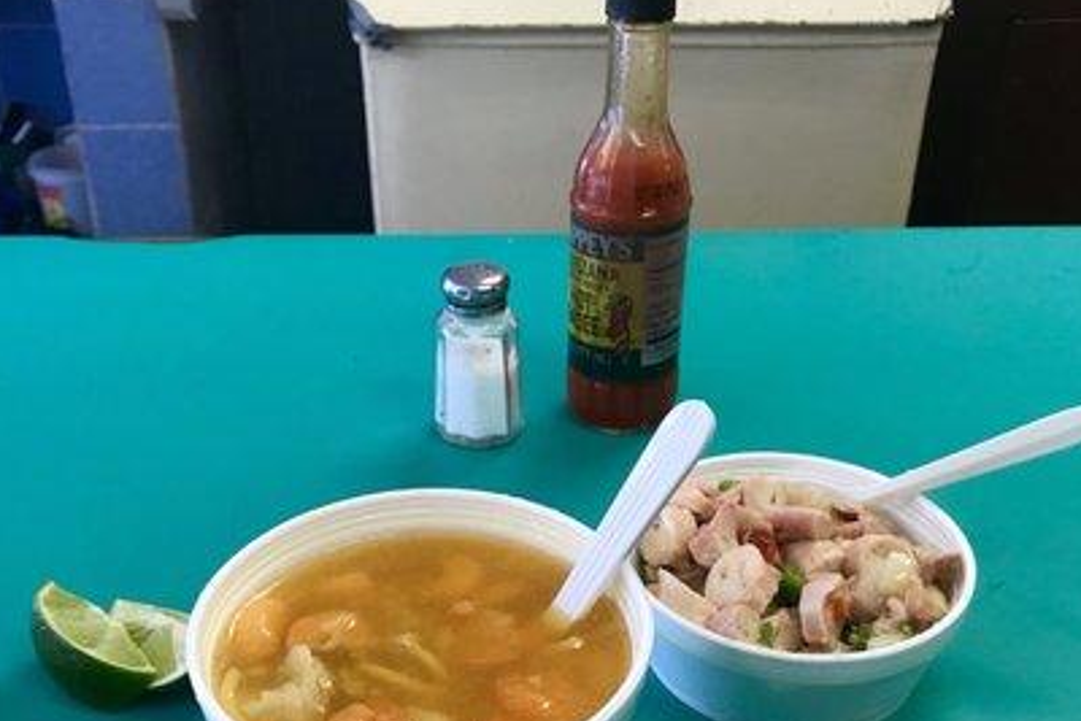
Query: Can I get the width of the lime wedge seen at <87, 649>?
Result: 0.026 meters.
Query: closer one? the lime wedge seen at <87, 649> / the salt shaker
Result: The lime wedge.
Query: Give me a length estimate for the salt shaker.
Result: 0.069 meters.
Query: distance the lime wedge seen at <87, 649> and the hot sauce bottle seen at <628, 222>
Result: 0.245 meters.
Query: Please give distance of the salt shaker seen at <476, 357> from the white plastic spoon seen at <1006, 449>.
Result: 0.204 meters.
